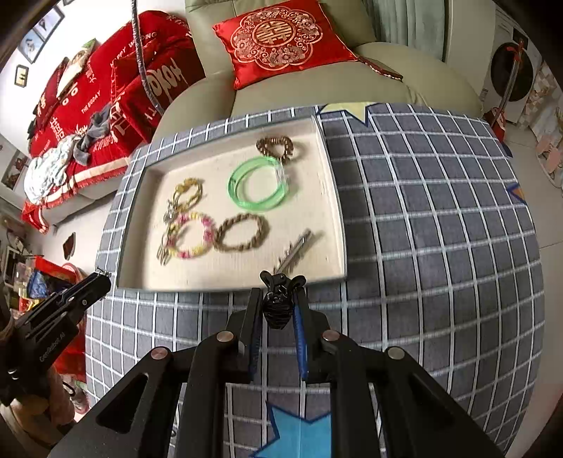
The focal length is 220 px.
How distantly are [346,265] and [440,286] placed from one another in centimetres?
11.1

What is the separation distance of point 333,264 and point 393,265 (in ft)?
0.21

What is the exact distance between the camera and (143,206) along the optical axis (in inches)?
11.91

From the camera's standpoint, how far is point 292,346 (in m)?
0.19

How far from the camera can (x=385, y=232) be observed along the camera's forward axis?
205mm

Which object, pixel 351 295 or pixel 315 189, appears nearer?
pixel 351 295

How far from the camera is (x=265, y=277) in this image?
127 millimetres

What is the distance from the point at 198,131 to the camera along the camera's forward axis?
1.150ft

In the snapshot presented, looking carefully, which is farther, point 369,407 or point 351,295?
point 351,295

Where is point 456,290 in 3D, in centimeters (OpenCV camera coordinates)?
(18.7, 5.1, 16.2)

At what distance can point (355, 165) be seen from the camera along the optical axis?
0.24m

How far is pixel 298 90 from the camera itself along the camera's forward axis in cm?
46.5

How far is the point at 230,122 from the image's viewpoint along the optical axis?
333 mm

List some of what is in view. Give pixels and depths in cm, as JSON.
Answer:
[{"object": "black hair clip", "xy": [279, 305], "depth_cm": 11.5}]

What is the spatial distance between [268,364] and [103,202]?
1.83 m

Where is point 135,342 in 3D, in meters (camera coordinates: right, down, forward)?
(-0.200, 0.145, 0.238)

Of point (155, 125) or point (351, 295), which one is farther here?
point (155, 125)

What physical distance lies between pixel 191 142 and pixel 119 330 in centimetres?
34.5
